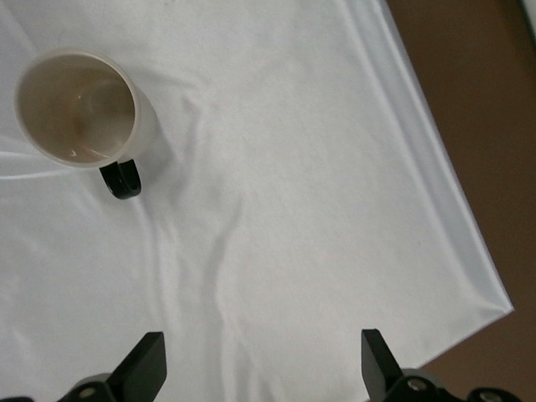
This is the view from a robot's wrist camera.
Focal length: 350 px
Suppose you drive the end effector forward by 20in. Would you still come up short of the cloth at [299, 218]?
No.

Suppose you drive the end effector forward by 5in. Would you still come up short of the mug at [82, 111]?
Yes.

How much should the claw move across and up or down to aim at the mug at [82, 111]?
7.5in left, 5.4in up.

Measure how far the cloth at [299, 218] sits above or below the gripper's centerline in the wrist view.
0.9in up.

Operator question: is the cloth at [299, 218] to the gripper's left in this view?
No.

